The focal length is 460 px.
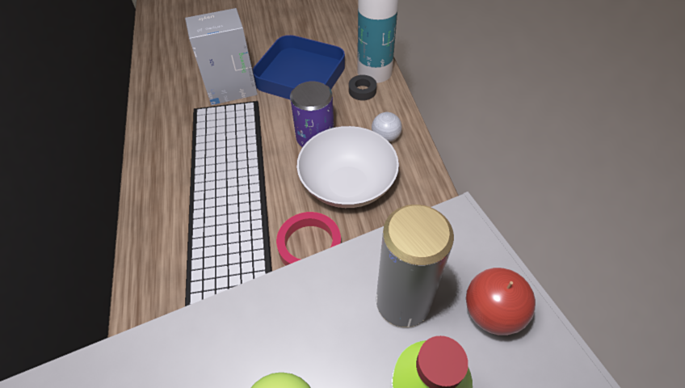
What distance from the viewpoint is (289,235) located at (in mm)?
747

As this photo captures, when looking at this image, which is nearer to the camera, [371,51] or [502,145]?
[371,51]

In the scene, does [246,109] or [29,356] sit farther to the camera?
[246,109]

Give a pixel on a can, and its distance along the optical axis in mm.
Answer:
(412, 263), 328 mm

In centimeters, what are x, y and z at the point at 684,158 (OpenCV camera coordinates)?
(143.1, -14.7, 190.8)

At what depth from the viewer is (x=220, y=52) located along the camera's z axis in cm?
85.2

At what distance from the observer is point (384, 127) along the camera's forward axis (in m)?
0.827

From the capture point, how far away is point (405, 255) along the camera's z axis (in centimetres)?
32.9

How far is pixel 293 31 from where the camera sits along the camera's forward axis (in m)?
1.089

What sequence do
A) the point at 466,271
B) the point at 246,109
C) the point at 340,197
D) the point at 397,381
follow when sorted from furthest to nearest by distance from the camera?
the point at 246,109, the point at 340,197, the point at 466,271, the point at 397,381

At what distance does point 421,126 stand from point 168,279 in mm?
534

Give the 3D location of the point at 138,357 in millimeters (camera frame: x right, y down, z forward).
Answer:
(-188, 151, 421)

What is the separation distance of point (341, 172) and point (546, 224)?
1202 millimetres

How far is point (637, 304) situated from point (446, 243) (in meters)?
1.549

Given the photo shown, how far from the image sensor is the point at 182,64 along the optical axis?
1022 millimetres

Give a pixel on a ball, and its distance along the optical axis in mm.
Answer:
(387, 126), 826 mm

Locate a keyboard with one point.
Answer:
(226, 201)

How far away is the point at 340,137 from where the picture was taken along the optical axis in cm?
82.7

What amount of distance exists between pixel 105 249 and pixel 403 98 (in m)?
0.732

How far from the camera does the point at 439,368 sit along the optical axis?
0.898ft
